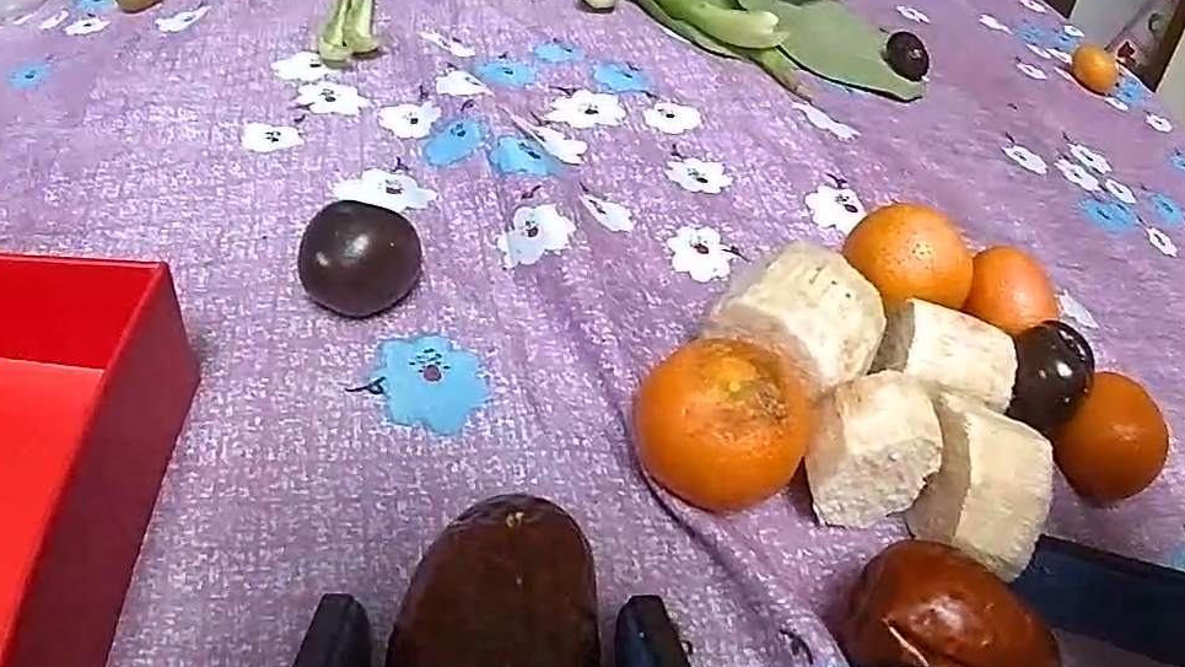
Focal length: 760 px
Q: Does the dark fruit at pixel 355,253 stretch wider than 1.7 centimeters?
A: Yes.
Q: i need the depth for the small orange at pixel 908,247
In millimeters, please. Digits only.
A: 158
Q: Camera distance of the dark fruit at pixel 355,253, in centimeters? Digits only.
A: 16.3
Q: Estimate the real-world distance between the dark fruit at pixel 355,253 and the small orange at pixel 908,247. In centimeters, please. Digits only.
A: 13.0
